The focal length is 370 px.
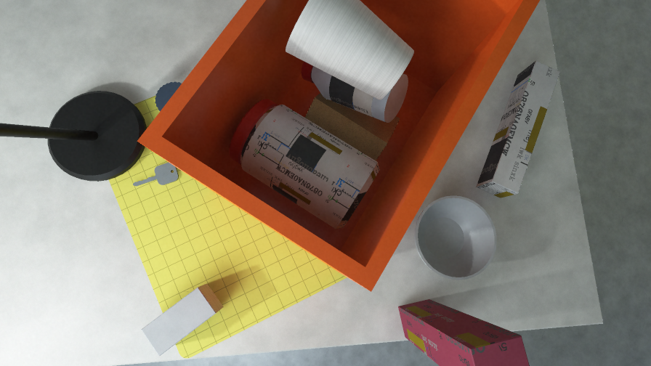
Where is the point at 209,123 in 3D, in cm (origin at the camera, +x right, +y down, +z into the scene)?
(-10.4, -5.4, 33.3)

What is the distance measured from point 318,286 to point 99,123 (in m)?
0.347

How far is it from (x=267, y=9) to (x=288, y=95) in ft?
0.678

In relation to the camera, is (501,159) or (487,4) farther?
(501,159)

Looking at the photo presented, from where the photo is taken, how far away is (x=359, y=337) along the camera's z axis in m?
0.467

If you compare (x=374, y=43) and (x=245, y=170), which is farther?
(x=245, y=170)

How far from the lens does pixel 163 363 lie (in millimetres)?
1139

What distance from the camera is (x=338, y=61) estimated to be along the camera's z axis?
0.311 metres

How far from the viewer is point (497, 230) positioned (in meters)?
0.504

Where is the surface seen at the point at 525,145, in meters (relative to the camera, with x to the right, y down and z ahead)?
(0.260, -0.049, 0.481)

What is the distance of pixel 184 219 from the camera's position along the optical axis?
47.5 cm

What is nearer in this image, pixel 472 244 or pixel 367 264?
pixel 367 264

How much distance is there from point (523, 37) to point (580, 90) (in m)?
1.090

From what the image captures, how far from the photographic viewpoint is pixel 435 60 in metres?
0.470

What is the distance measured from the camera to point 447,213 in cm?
49.3

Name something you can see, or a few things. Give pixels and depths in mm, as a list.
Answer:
- cup [350, 45]: 302 mm
- box [518, 131]: 484 mm

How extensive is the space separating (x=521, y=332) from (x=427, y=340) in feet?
3.515

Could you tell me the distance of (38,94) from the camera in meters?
0.490
